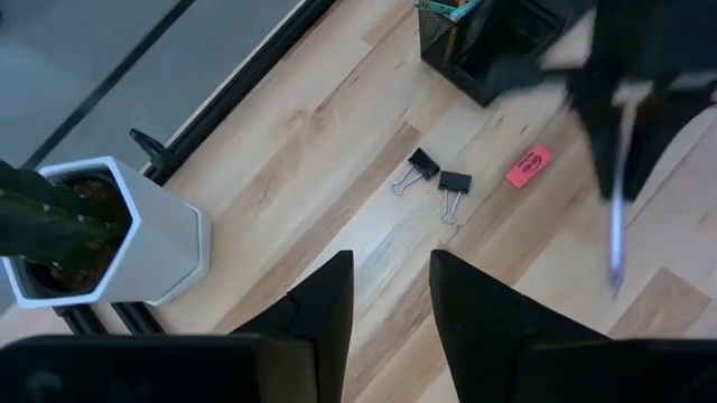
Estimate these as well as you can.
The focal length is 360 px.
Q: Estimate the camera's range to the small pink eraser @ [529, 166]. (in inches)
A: roughly 15.3 in
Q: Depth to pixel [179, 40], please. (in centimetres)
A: roughly 165.0 cm
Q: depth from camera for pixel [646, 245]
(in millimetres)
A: roughly 351 mm
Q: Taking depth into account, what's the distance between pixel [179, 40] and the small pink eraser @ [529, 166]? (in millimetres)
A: roughly 1767 mm
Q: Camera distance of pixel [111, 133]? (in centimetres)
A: roughly 158.9 cm
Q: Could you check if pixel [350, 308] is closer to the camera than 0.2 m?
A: yes
